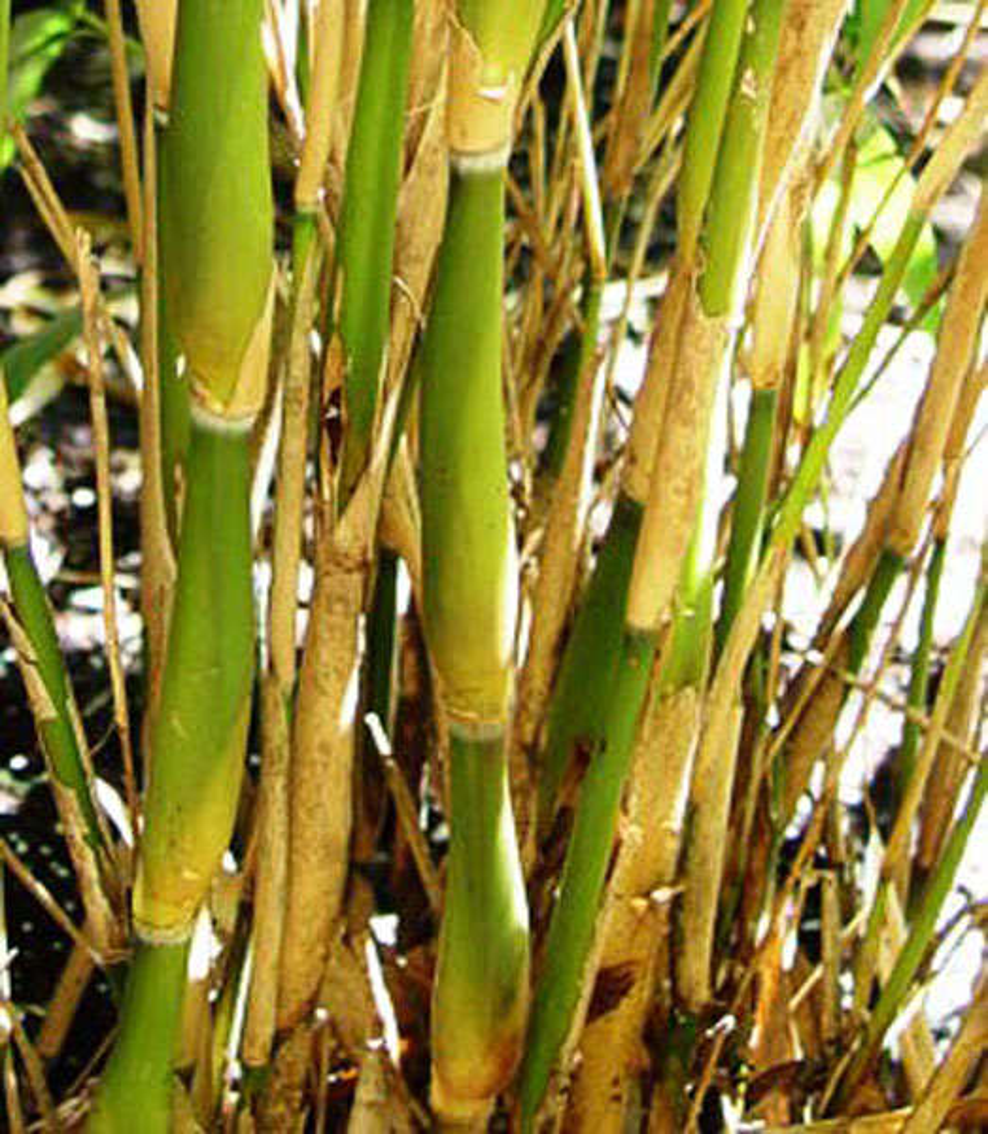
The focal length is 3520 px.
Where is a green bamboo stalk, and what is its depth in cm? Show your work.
Pixel: (475, 647)
Opposite edges: (467, 178), (482, 1108)
Span in pixels = sqrt((482 - 467)^2 + (1108 - 178)^2) = 930 px
Physical span ≈ 27.8 cm
Distance from the camera = focal length * physical span / span in pixels = 3520 * 27.8 / 930 = 105.2 cm
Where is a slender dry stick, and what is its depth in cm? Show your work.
Pixel: (278, 671)
Opposite edges: (255, 1063), (312, 246)
Span in pixels = sqrt((312 - 255)^2 + (1063 - 246)^2) = 819 px
Physical span ≈ 27.2 cm
Distance from the camera = focal length * physical span / span in pixels = 3520 * 27.2 / 819 = 116.9 cm
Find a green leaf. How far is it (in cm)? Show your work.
Pixel: (892, 212)
Opposite edges: (868, 133), (932, 329)
Span in pixels = sqrt((932 - 868)^2 + (329 - 133)^2) = 206 px
Physical span ≈ 8.3 cm
Distance from the camera = focal length * physical span / span in pixels = 3520 * 8.3 / 206 = 141.8 cm
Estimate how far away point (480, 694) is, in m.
1.085
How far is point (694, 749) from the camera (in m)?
1.209
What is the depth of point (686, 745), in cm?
119.7
